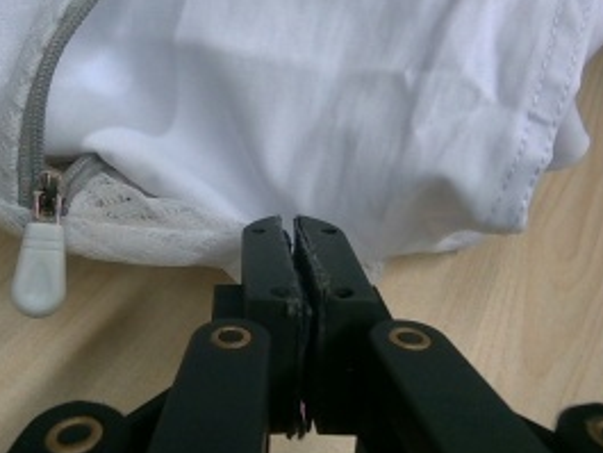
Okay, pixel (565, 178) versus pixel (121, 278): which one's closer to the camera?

pixel (121, 278)

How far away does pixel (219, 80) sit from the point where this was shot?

10.2 centimeters

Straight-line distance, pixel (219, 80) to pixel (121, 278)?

6.4 centimeters

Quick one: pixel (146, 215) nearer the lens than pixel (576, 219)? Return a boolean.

true

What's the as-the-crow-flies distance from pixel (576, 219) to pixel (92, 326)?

18.4 centimeters

